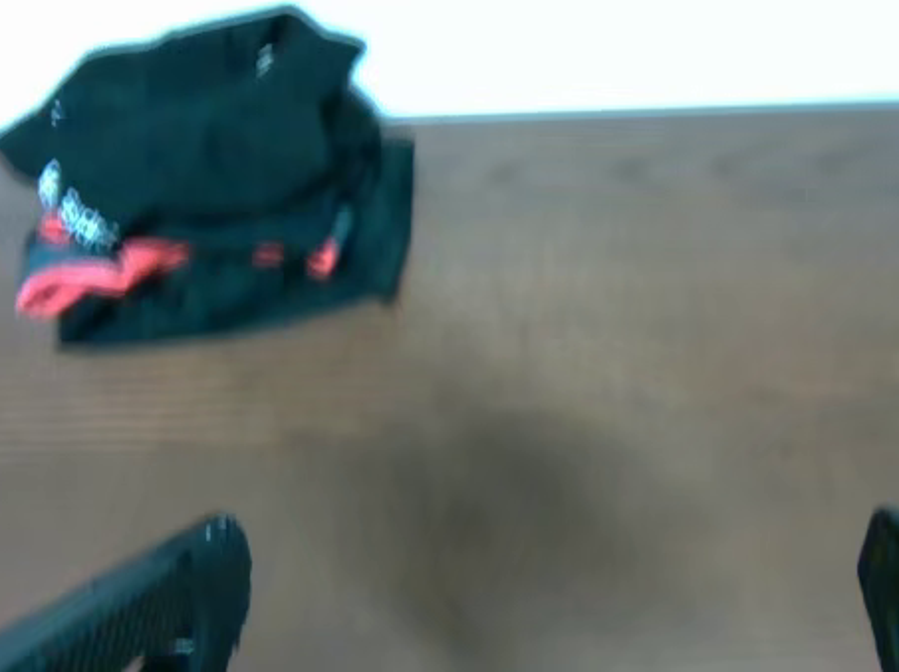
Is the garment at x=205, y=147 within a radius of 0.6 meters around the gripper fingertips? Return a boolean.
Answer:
true
